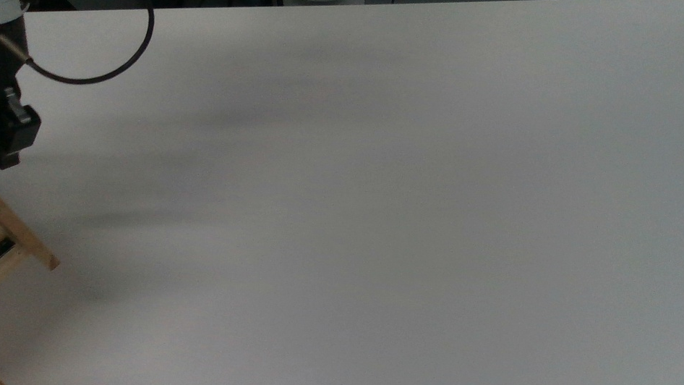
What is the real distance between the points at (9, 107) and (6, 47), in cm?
5.9
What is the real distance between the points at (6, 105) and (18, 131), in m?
0.03
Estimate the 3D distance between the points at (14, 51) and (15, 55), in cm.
0.4
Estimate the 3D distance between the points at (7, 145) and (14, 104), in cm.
4.7
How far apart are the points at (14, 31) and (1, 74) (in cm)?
4.3
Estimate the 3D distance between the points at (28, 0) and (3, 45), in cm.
4.6
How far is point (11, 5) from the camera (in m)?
0.55
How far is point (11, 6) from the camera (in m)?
0.55
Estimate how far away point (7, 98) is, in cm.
60.4
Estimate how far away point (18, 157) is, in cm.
67.9
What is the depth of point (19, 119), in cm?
60.6
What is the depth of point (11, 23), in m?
0.58
